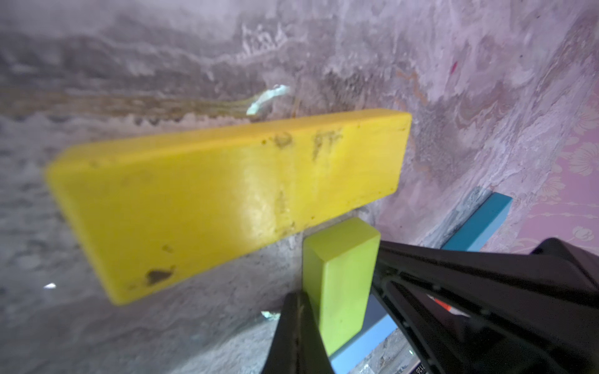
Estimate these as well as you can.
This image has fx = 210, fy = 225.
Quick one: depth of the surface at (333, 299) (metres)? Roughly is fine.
0.09 metres
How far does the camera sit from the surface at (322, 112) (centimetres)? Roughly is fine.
7 centimetres
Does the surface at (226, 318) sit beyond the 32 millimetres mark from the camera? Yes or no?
yes
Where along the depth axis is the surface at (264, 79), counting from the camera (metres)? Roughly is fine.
0.06 metres
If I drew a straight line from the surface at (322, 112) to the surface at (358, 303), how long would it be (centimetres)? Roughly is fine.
8 centimetres
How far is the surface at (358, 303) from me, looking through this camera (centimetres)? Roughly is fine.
10 centimetres
